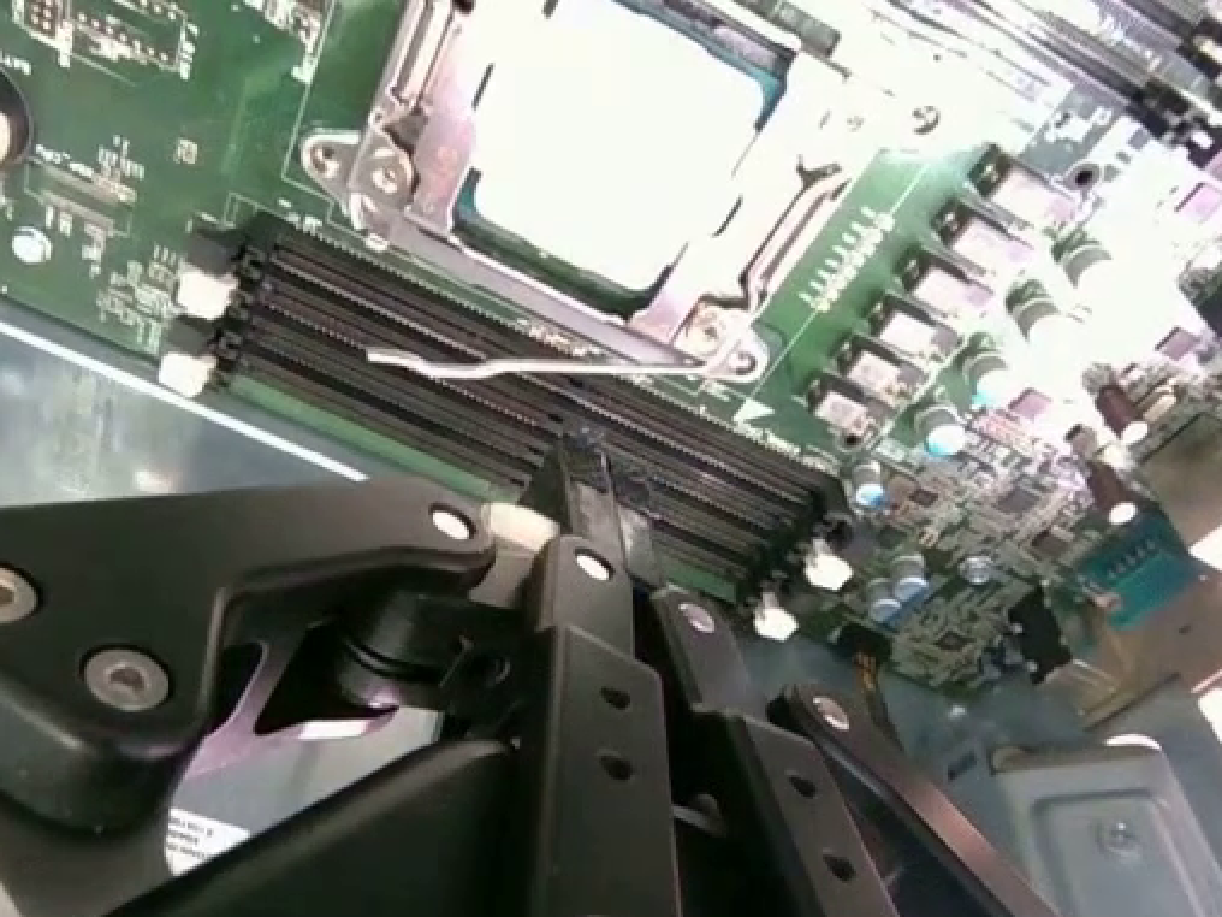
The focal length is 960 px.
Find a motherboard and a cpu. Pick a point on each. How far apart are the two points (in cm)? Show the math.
Motherboard: at (34, 133), depth: about 18.5 cm
Cpu: at (621, 133), depth: about 16.6 cm
Gap in the image plane: about 11.3 cm
Depth gap = 18.5 - 16.6 = 1.9 cm
Total distance = sqrt(gap in the image plane^2 + depth gap^2) = sqrt(11.3^2 + 1.9^2) = 11.5 cm
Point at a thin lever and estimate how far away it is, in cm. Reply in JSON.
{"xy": [576, 367], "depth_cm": 20.4}
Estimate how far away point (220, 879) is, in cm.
6.4
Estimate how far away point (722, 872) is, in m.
0.086
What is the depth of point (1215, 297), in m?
0.181
